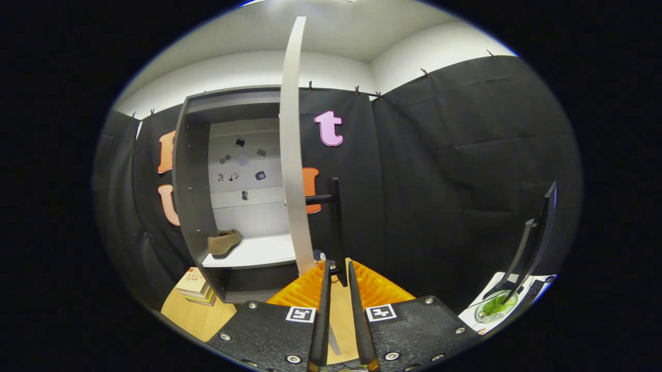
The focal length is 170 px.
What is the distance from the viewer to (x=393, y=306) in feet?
0.206

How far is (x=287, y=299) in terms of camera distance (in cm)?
8.0

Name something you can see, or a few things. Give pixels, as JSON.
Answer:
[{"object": "white shelf", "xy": [258, 253]}, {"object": "black stand", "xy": [535, 243]}, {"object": "tan shoe", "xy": [224, 241]}, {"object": "shoe cabinet", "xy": [192, 196]}]
